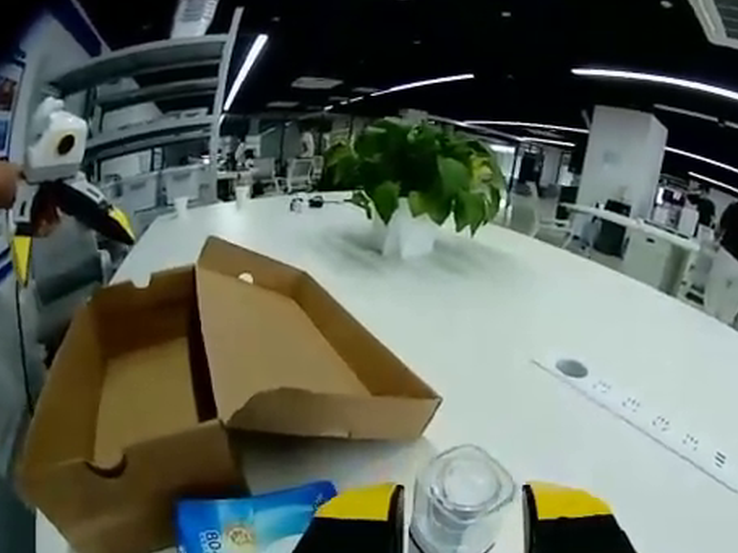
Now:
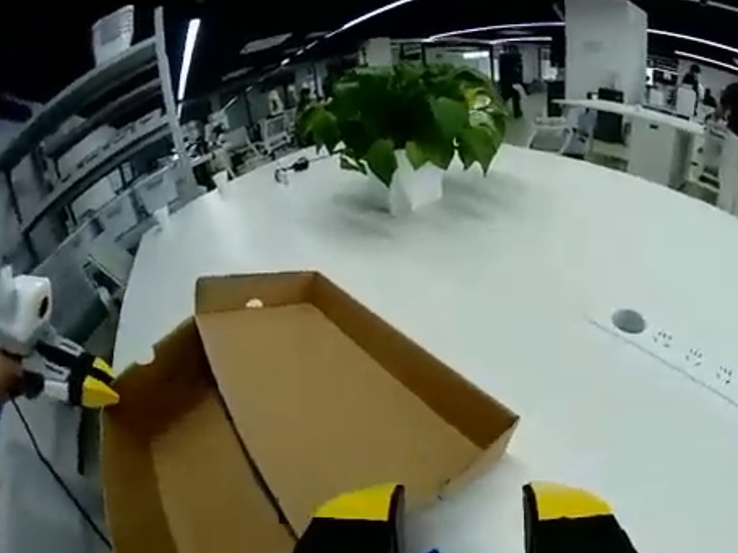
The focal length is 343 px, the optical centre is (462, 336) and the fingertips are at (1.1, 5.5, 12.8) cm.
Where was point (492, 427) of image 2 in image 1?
[411, 399]
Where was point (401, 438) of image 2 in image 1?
[332, 394]
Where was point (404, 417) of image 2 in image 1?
[340, 382]
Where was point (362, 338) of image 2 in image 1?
[325, 328]
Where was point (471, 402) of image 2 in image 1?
[398, 378]
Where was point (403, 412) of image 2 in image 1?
[340, 379]
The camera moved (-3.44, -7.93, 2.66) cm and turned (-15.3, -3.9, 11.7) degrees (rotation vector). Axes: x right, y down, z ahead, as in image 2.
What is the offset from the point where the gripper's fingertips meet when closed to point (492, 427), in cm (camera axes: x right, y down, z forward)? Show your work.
Same point in image 1: (411, 399)
Lens distortion: small
Corrected for the turn = (411, 399) rotated by (15.3, 3.9, -11.7) degrees = (440, 314)
Parallax in y = 314 - 427 = -113 px
Pixels from centre = 314 - 336 = -22 px
Depth = (focal length · move down - pixels from centre · move ahead) / parallax = (343 · (-7.93) - (-22) · 2.66) / (-113) = (-2719.99 - (-58.52)) / (-113) = -2661.47 / (-113) = 23.6 cm
Right of the camera ≈ 2.1 cm
Down from the camera ≈ 6.4 cm
Offset = (right, down, depth) - fingertips = (2.1, 6.4, 23.6) - (1.1, 5.5, 12.8) = (1.0, 0.9, 10.8) cm
Between the fingers? no
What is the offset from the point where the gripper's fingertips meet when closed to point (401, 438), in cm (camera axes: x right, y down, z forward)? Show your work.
Same point in image 1: (332, 394)
Lens distortion: small
Corrected for the turn = (332, 394) rotated by (15.3, 3.9, -11.7) degrees = (365, 324)
Parallax in y = 324 - 438 = -114 px
Pixels from centre = 324 - 336 = -12 px
Depth = (focal length · move down - pixels from centre · move ahead) / parallax = (343 · (-7.93) - (-12) · 2.66) / (-114) = (-2719.99 - (-31.92)) / (-114) = -2688.07 / (-114) = 23.6 cm
Right of the camera ≈ -4.4 cm
Down from the camera ≈ 7.4 cm
Offset = (right, down, depth) - fingertips = (-4.4, 7.4, 23.6) - (1.1, 5.5, 12.8) = (-5.5, 1.9, 10.8) cm
Between the fingers? no
